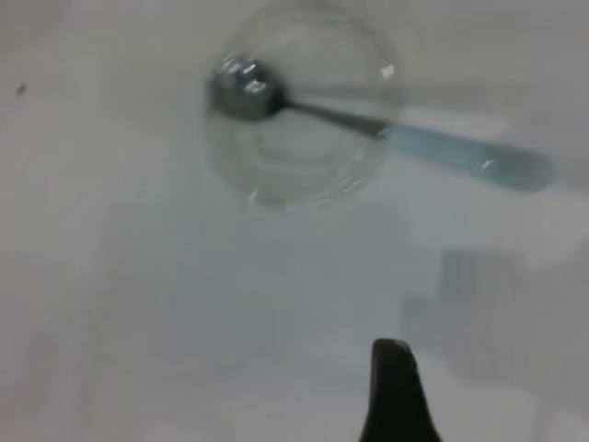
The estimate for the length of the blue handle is three inches.
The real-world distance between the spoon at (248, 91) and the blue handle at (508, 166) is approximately five inches.
